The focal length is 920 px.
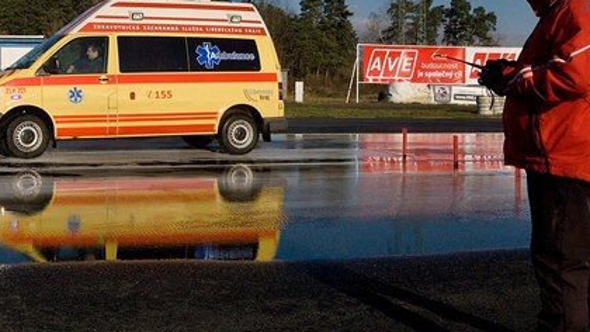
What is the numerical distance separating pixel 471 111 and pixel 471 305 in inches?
1415

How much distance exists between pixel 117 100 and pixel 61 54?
3.79ft

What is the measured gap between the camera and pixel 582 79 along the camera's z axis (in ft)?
12.4

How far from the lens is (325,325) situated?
16.5 feet

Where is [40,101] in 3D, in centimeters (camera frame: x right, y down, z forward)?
(-409, -103, 1477)

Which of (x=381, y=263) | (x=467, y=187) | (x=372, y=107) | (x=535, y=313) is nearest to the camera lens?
(x=535, y=313)

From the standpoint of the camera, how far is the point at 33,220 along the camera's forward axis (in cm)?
845

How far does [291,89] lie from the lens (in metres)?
64.6

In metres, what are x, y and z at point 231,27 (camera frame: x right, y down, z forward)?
(-1.11, -2.40, 15.89)

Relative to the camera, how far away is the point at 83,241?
24.4ft

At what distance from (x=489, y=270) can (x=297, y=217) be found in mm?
2769

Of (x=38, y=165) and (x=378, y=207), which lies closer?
(x=378, y=207)

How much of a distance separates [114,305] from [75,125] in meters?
10.1

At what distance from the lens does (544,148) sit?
397cm

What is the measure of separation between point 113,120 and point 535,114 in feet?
38.9

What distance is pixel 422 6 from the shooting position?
62.8 meters

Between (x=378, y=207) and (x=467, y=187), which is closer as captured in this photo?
(x=378, y=207)

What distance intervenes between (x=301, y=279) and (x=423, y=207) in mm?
3702

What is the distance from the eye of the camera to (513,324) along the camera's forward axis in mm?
5115

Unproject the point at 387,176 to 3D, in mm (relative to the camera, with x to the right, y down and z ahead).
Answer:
(1263, 144, 12601)

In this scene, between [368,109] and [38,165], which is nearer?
[38,165]

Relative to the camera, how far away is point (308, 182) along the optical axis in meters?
11.8

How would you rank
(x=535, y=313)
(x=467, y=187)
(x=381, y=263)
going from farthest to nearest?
(x=467, y=187) → (x=381, y=263) → (x=535, y=313)
